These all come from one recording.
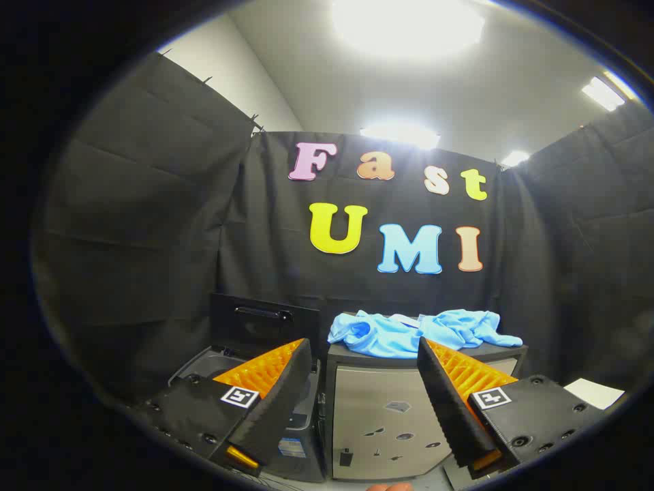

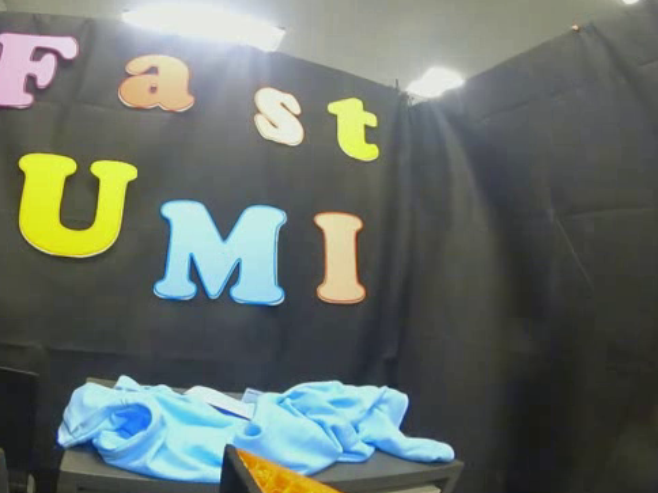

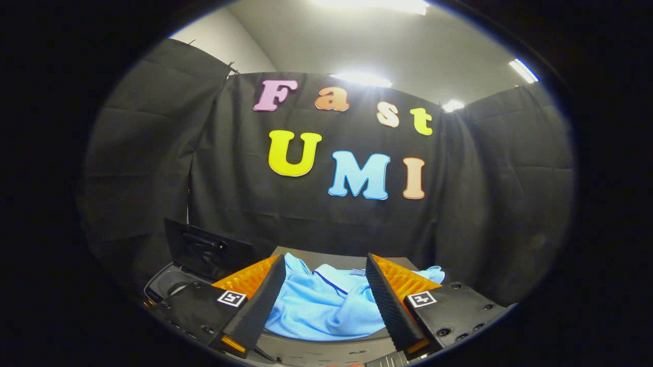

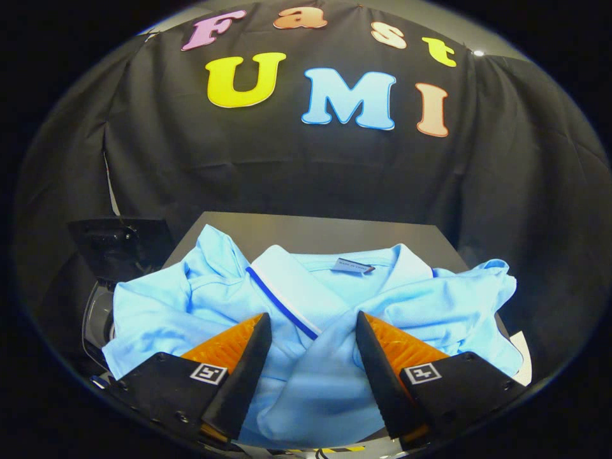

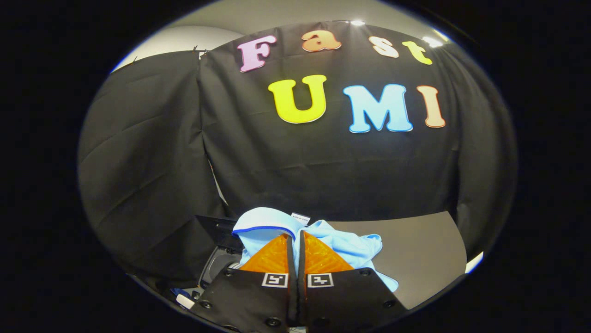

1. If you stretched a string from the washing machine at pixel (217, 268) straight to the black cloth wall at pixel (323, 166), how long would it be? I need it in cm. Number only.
81.1
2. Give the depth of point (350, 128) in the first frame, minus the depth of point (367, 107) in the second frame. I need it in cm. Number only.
109.6
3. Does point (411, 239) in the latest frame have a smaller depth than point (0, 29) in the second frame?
Yep.
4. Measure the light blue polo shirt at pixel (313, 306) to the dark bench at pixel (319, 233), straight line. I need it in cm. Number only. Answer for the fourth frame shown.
15.3
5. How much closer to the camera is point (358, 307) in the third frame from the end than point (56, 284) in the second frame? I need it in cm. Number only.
81.3
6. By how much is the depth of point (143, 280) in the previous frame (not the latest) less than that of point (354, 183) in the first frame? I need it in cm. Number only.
116.2
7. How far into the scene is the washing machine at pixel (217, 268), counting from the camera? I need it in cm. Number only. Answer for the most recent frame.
41.6
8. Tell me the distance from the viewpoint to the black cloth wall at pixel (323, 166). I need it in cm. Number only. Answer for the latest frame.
87.4
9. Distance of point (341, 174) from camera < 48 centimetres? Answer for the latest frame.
Nope.
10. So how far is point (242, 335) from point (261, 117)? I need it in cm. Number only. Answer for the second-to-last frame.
83.1
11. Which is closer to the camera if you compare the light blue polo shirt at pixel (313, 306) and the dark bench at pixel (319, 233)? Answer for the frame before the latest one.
light blue polo shirt
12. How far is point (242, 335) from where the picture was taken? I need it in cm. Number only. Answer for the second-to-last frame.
10.3
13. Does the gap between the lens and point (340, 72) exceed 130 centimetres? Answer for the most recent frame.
Nope.
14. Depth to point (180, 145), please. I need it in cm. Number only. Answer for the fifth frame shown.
66.6
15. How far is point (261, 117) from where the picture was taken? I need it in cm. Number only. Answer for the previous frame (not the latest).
69.2
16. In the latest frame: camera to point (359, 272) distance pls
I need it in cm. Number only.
6.5
